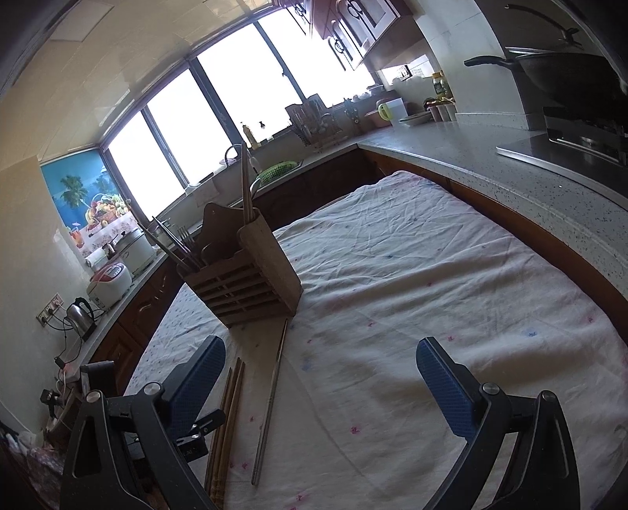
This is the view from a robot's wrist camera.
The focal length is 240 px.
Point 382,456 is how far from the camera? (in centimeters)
Roughly 13.6 centimeters.
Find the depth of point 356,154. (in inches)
Roughly 47.7 inches.
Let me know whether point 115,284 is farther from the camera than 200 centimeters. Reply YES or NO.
NO.
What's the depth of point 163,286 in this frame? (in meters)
Roughly 1.316 meters.
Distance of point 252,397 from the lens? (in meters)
Roughly 0.240 meters.
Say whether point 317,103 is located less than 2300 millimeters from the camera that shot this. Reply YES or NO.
YES.
